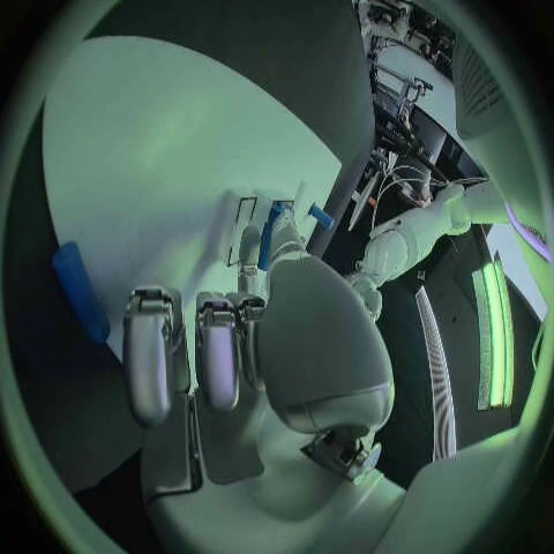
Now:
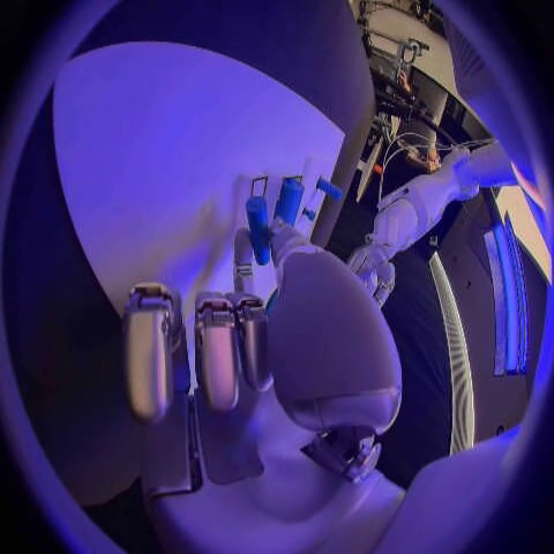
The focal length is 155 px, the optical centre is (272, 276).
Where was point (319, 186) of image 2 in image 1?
[311, 212]
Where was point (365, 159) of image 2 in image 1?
[360, 191]
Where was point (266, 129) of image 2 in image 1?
[260, 149]
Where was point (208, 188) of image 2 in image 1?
[194, 200]
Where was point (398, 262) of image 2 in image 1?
[385, 293]
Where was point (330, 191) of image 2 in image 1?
[322, 218]
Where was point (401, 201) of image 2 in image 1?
[392, 232]
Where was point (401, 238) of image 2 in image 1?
[390, 268]
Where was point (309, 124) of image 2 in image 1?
[306, 149]
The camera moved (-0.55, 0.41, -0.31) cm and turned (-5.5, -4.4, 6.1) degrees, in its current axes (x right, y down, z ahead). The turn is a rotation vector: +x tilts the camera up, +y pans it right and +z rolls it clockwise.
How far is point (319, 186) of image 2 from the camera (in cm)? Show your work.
Match in image 1: (311, 212)
Lens distortion: too large to triangulate
Estimated depth ≈ 23.2 cm
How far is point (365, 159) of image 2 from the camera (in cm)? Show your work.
Match in image 1: (360, 191)
Lens distortion: too large to triangulate
Estimated depth ≈ 128.2 cm
